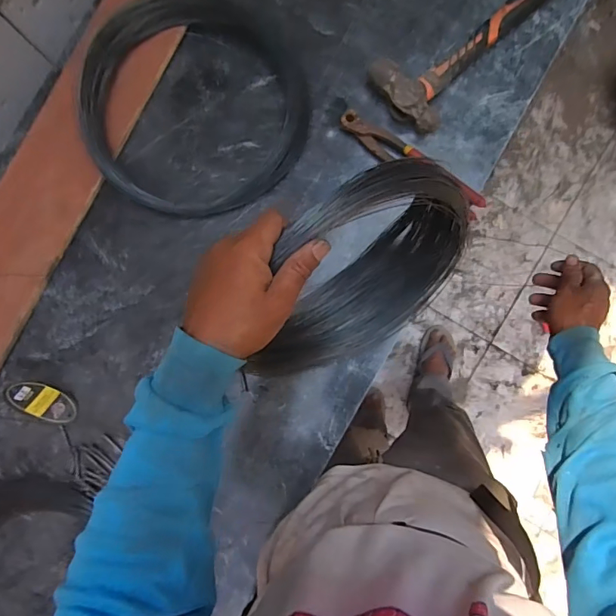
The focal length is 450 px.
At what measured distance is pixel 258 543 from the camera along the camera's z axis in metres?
0.582

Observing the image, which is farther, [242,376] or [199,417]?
[242,376]

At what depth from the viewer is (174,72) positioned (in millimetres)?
652

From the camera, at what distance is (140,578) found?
31.7 centimetres

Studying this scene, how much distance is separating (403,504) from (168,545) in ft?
0.816

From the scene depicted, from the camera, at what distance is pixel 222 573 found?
0.577m

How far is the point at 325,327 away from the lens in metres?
0.603

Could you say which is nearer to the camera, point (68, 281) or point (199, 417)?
point (199, 417)

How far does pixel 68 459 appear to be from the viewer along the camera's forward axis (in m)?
0.626

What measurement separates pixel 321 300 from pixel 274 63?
339 millimetres

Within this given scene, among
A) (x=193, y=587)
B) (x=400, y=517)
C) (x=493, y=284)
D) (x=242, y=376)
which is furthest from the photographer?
(x=493, y=284)

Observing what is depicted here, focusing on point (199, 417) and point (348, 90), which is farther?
point (348, 90)

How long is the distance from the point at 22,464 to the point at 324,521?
419 mm

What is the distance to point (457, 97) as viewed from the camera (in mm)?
607

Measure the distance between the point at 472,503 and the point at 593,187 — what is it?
117.0 cm

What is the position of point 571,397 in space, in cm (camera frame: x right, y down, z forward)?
(26.9, 9.2, 44.3)

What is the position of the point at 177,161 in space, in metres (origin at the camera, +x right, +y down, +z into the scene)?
(-0.179, -0.203, 0.644)

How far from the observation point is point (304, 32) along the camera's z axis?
0.639m

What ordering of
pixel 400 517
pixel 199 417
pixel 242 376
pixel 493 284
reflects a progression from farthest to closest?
pixel 493 284 > pixel 242 376 > pixel 400 517 > pixel 199 417

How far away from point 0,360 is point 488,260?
121.9 cm

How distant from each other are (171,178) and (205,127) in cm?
8.8

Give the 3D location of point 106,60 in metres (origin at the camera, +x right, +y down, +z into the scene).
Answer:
(-0.263, -0.325, 0.617)

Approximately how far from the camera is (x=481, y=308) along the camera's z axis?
133.7cm
